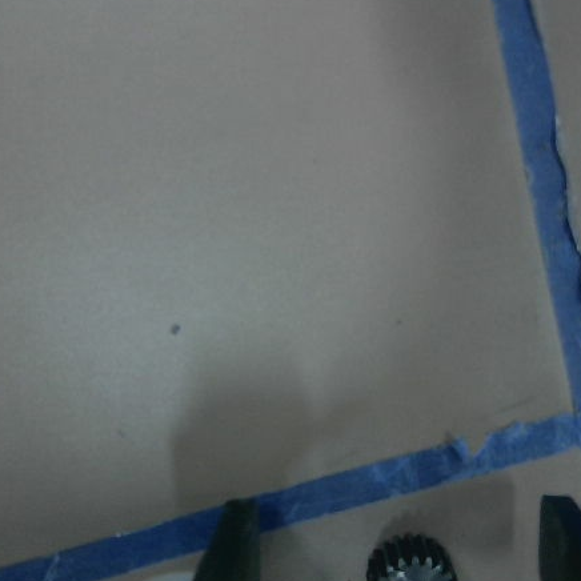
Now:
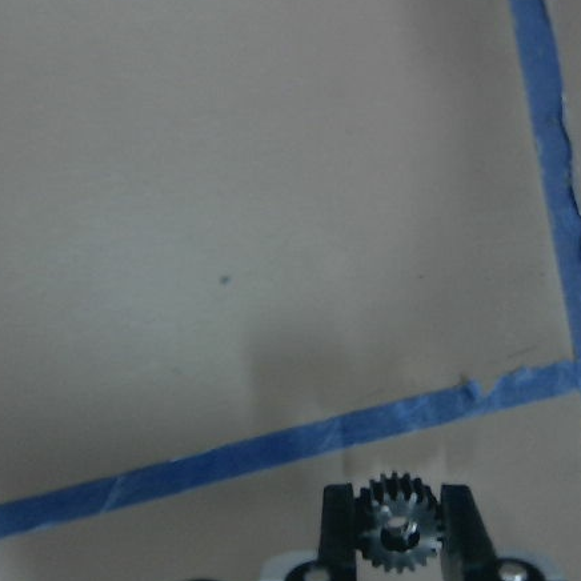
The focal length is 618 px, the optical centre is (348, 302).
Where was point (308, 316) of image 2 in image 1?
[271, 369]
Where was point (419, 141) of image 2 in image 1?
[393, 170]
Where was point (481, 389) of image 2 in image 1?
[469, 448]
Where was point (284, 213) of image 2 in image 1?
[241, 253]
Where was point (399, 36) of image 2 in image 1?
[368, 52]
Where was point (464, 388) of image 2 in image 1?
[449, 447]
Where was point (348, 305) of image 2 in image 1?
[316, 356]
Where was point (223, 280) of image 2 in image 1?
[173, 330]
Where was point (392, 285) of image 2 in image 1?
[366, 333]
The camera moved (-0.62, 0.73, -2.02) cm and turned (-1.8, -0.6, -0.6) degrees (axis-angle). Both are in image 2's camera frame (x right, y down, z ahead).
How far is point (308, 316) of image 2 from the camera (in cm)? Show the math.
Match in image 1: (271, 369)
Lens distortion: small
Corrected for the turn = (271, 369) rotated by (1.8, 0.6, 0.6) degrees = (277, 349)
Disparity in y = 349 - 316 = 33 px
Pixels from centre = 349 - 302 = 47 px
Depth = (focal length · move down - pixels from centre · move ahead) / disparity = (618 · 0.73 - 47 · (-2.02)) / 33 = (451.14 - (-94.94)) / 33 = 546.08 / 33 = 16.5 cm
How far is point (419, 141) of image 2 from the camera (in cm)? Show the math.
Match in image 1: (393, 170)
Lens distortion: small
Corrected for the turn = (393, 170) rotated by (1.8, 0.6, 0.6) degrees = (401, 150)
Disparity in x = 401 - 419 = -18 px
Pixels from centre = 401 - 348 = 53 px
Depth = (focal length · move right - pixels from centre · move ahead) / disparity = (618 · (-0.62) - 53 · (-2.02)) / (-18) = (-383.16 - (-107.06)) / (-18) = -276.1 / (-18) = 15.3 cm
